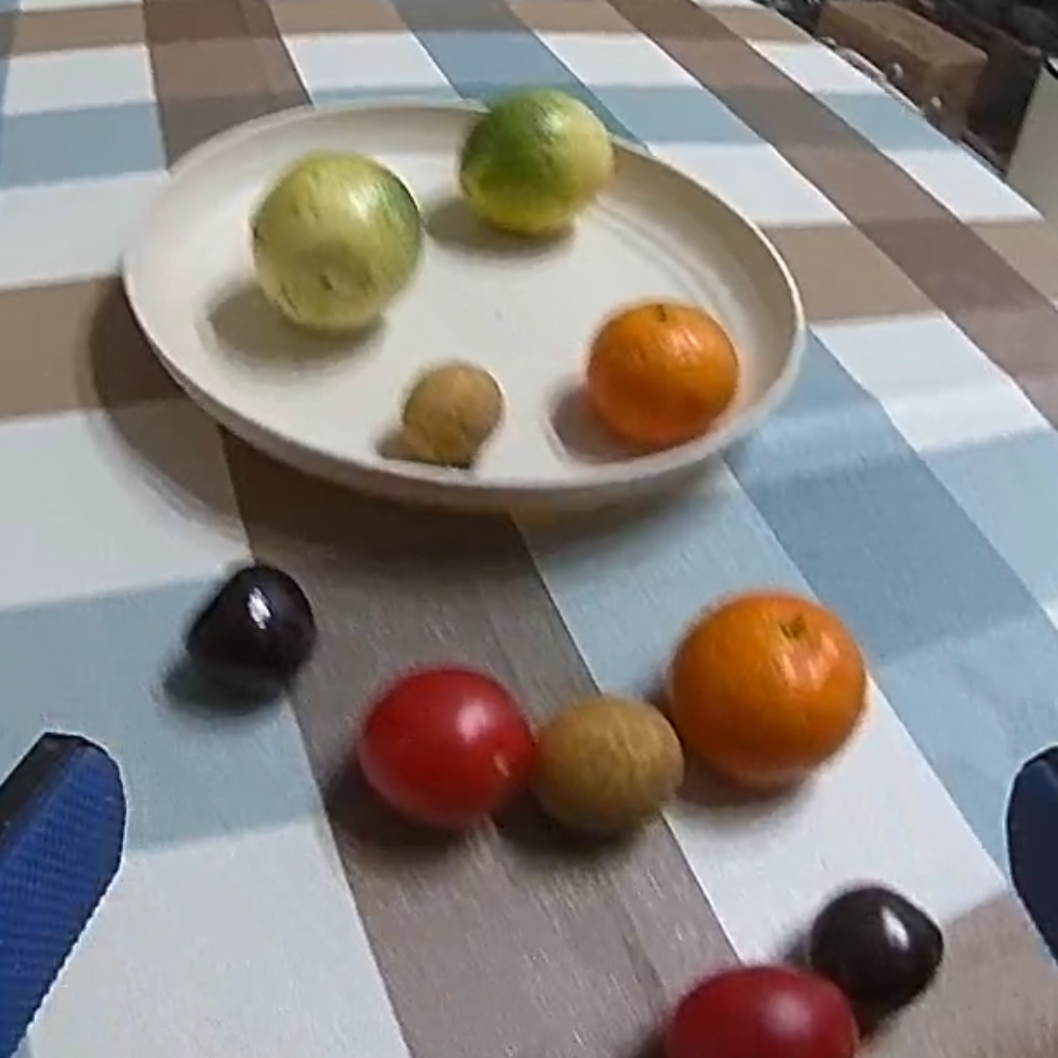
Question: How much jaw opening does the green fruit near [338, 224] require? In millimeters, please. Just the number.
Answer: 45

Question: Give your best guess for how wide the red tomato near [444, 747] is. In millimeters, please. Just the number.
Answer: 30

Question: What's the distance to the red tomato near [444, 747] from the camera position? In millimeters, please. Just the number.
Answer: 183

Question: how far away is the white plate near [522, 309] from the camera in this shot
In millimeters, please. Just the number.
Answer: 327

